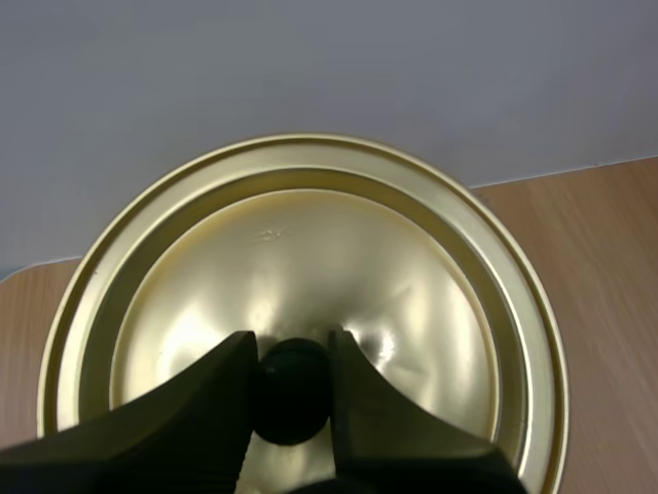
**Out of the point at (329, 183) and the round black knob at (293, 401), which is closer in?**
The round black knob at (293, 401)

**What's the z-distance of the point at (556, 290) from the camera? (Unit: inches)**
10.7in

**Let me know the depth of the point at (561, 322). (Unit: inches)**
10.4in

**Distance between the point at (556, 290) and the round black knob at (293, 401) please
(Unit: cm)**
22.8cm

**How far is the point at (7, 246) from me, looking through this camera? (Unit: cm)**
26.2cm

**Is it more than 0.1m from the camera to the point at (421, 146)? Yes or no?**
Yes

